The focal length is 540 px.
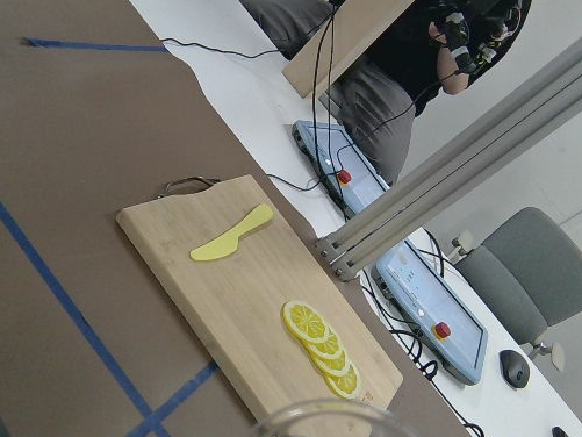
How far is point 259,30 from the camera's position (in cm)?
144.6

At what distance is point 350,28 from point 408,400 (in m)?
0.907

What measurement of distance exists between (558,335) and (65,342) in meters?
2.608

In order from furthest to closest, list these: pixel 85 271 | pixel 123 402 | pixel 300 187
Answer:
pixel 300 187, pixel 85 271, pixel 123 402

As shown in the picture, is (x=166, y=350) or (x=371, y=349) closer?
(x=166, y=350)

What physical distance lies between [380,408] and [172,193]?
33.6 cm

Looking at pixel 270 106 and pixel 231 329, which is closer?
pixel 231 329

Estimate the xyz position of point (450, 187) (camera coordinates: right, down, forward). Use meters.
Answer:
(0.189, -0.037, 0.645)

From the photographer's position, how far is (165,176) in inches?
24.28

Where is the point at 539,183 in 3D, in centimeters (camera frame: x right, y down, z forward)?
(110.4, -15.7, 240.9)

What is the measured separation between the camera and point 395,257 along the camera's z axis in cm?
111.0

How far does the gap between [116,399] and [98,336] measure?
5.3 centimetres

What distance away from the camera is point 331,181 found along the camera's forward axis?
111.6cm

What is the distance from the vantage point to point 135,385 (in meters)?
0.426

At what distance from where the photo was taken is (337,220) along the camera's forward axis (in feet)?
3.576

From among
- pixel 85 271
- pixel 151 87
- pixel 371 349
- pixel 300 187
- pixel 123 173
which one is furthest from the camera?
pixel 300 187

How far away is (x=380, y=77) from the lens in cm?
161.9

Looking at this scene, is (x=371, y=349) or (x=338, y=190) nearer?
(x=371, y=349)

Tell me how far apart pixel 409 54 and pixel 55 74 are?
1227 millimetres

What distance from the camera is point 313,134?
119.7 centimetres

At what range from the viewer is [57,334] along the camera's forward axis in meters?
0.406

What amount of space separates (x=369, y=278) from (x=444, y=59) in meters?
0.845

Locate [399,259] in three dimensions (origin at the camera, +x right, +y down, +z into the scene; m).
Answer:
(0.223, 0.086, 1.115)
